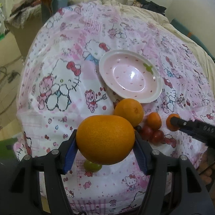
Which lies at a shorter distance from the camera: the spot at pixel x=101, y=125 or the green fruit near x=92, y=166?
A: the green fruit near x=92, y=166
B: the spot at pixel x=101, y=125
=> B
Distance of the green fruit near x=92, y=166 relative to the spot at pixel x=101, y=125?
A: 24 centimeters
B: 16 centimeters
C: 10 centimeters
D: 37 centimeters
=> C
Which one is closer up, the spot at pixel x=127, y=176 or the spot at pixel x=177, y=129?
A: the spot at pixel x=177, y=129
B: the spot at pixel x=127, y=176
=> B
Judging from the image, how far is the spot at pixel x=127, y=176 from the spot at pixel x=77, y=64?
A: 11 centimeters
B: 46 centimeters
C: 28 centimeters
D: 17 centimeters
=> C
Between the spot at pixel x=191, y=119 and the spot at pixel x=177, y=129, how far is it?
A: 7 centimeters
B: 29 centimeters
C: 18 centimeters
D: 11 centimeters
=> C
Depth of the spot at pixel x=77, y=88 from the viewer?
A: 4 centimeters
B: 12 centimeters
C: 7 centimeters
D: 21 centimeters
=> D
